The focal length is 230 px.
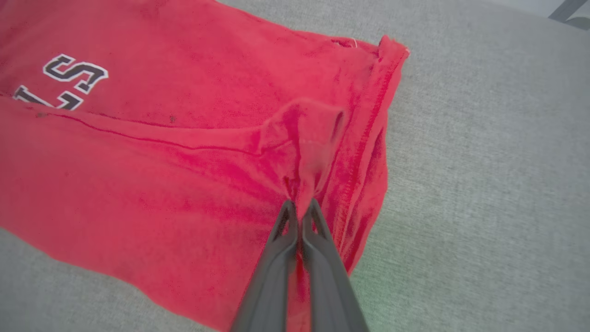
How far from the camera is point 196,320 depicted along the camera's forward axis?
0.421ft

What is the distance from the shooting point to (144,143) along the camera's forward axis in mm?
148

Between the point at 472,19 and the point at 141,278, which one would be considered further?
the point at 472,19

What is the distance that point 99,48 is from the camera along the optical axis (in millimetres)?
173

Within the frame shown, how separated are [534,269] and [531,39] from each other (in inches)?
7.98

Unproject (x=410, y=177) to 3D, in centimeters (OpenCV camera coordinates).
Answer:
(7.7, 0.7, 15.0)

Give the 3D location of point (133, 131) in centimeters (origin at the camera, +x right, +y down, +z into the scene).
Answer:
(-10.9, -2.4, 15.1)

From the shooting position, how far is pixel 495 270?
13.4 centimetres

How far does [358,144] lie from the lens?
0.140 m

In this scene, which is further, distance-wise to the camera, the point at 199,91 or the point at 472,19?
the point at 472,19

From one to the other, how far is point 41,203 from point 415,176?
0.827 feet

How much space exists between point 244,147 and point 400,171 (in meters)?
0.103

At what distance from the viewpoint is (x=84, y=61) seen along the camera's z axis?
170 mm

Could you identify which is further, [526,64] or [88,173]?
[526,64]

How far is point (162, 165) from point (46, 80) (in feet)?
0.427

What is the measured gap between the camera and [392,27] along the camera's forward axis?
0.192 m

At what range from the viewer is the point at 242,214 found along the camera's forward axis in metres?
0.137

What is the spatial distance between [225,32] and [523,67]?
0.810 feet

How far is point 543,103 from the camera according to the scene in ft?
0.560

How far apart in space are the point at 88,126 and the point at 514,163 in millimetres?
299

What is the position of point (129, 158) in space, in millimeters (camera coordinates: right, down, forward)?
(-107, -5, 145)
